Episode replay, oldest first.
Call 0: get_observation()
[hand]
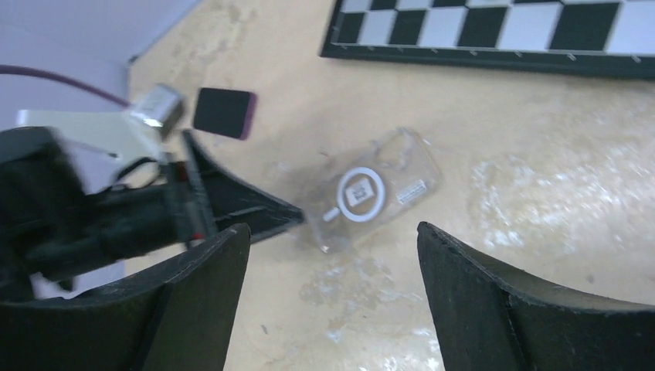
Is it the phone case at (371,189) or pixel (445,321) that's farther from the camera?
the phone case at (371,189)

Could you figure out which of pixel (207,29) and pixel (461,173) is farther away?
pixel (207,29)

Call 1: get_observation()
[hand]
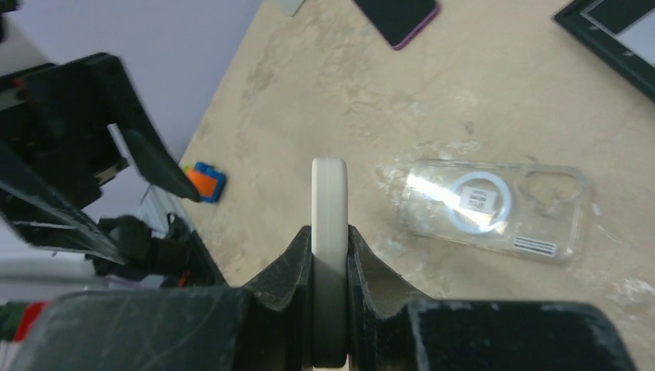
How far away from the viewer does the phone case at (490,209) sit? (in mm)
around 289 mm

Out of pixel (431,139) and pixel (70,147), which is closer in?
pixel (70,147)

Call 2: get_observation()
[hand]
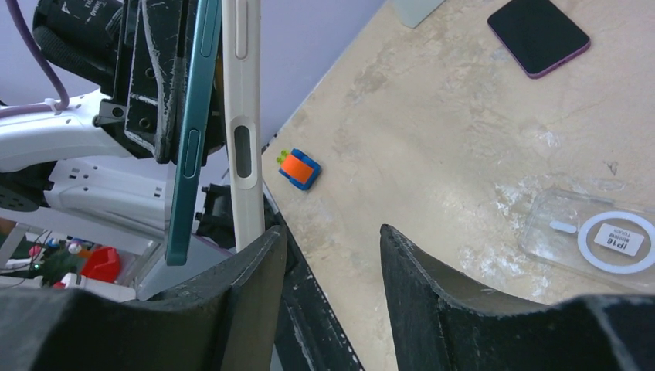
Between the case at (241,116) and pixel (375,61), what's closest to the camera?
the case at (241,116)

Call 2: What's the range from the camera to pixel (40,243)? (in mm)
around 1368 mm

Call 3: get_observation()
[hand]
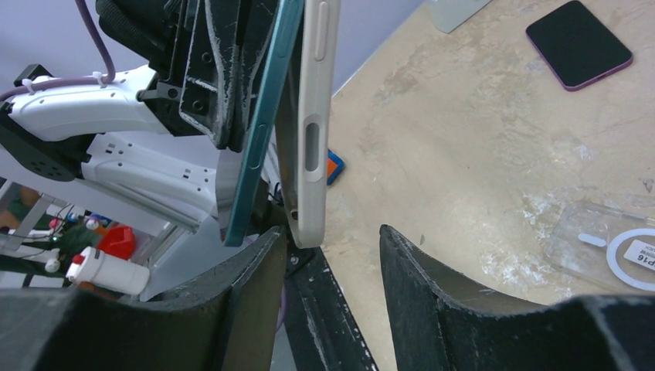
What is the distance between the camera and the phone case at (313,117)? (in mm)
around 122 mm

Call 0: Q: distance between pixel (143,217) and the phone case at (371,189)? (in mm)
around 210 mm

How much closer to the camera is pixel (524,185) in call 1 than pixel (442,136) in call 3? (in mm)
231 mm

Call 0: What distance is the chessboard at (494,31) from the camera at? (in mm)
around 271 mm

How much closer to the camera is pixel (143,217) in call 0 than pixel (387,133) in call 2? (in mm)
275 mm

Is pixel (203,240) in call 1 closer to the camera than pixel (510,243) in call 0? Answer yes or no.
no

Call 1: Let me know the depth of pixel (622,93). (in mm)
around 252 mm

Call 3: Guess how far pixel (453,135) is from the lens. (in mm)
around 499 mm

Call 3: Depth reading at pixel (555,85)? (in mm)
around 431 mm

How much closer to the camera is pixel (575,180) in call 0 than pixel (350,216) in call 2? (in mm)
279 mm

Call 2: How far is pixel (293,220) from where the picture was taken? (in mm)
around 610 mm

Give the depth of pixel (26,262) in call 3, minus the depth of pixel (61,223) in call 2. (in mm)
562 mm

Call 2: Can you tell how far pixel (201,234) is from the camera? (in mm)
around 526 mm

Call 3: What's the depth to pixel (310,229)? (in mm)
around 146 mm

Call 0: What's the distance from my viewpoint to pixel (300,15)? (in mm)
around 444 mm

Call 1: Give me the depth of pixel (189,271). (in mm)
around 571 mm

